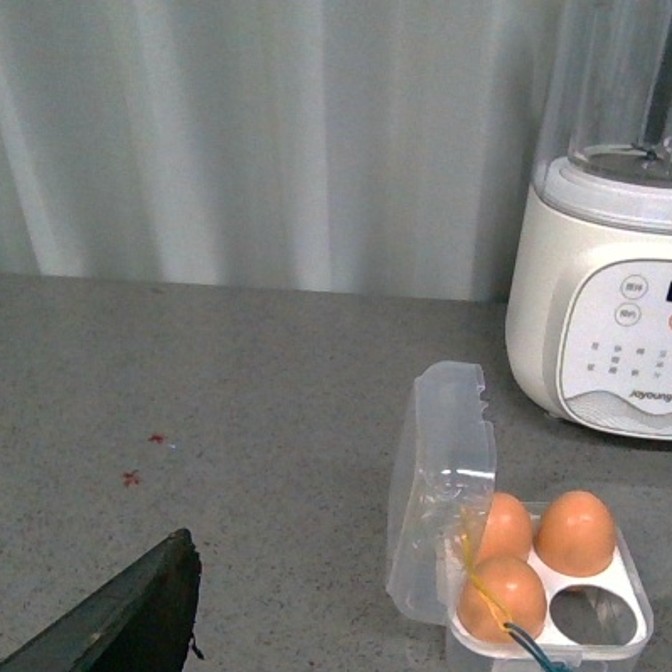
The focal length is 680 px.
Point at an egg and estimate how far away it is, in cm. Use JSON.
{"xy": [575, 538], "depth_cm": 34.3}
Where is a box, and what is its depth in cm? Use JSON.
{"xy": [598, 630], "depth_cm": 32.5}
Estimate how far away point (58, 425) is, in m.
0.496
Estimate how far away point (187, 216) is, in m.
0.681
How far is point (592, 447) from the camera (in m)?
0.517
